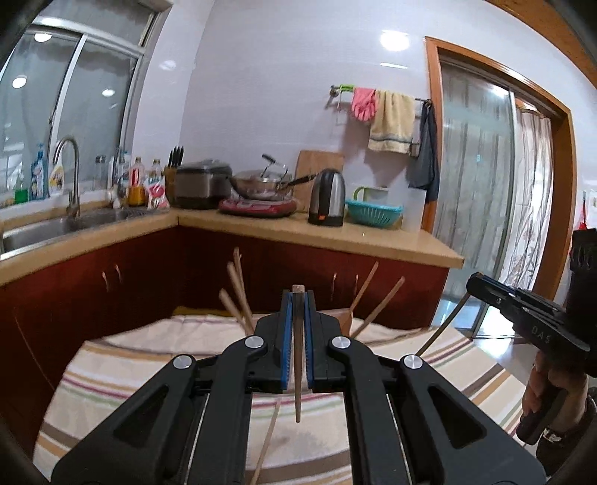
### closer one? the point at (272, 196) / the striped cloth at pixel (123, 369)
Closer: the striped cloth at pixel (123, 369)

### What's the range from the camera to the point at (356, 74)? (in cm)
Roughly 107.2 centimeters from the viewpoint.

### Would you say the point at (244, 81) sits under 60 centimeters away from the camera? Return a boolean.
false

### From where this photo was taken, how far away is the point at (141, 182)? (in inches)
The point at (141, 182) sits about 39.0 inches away.

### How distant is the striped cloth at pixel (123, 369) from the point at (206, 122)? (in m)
Around 1.545 meters, point to point.

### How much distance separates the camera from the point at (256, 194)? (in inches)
The camera is 39.2 inches from the point at (256, 194).

